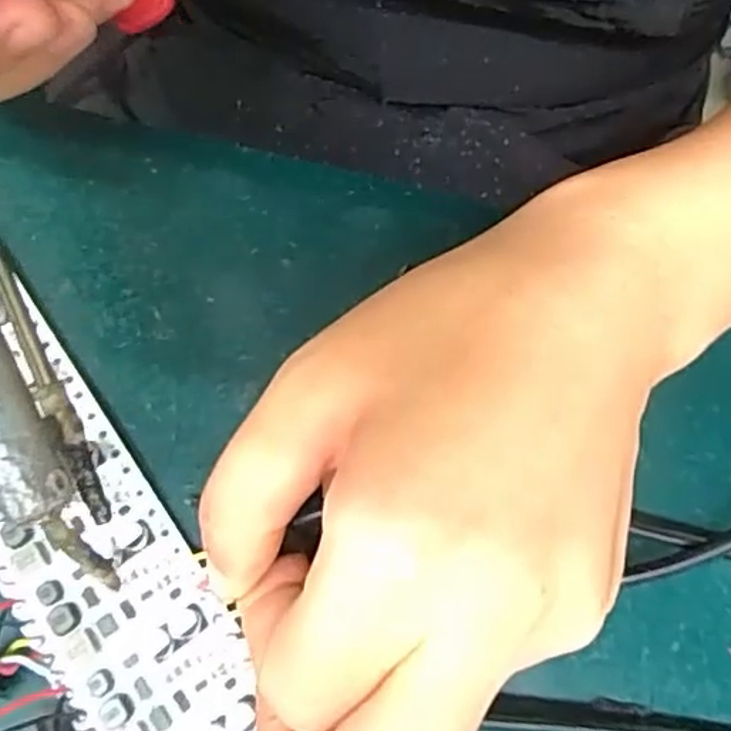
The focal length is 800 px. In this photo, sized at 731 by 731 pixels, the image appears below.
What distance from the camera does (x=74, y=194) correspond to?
0.23 meters

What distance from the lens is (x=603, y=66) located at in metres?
0.30

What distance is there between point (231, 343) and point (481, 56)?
0.16m

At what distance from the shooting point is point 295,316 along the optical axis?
0.715ft

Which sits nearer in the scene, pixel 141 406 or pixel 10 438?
pixel 10 438

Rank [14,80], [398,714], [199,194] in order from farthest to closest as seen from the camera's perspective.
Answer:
[199,194], [14,80], [398,714]

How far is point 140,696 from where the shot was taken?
7.37 inches

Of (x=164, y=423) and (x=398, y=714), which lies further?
(x=164, y=423)

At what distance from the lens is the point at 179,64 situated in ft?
1.16

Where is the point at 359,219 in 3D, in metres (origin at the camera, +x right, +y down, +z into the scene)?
(-0.002, -0.043, 0.228)

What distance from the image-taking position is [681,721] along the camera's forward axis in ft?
0.64

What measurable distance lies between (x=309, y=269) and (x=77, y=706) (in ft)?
0.40

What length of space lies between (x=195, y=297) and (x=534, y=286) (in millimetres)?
103

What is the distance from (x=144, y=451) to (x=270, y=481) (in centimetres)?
5.5

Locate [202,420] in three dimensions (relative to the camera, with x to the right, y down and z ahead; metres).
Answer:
(-0.043, 0.013, 0.210)

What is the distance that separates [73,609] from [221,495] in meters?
0.05

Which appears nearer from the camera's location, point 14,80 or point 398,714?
point 398,714

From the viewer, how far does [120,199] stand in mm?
227

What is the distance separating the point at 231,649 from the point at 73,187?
0.13m

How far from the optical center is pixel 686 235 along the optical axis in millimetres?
173

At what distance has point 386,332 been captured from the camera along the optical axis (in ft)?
0.51

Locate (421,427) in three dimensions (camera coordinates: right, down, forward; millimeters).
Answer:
(10, 10, 143)

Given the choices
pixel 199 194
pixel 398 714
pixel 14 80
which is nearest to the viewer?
pixel 398 714
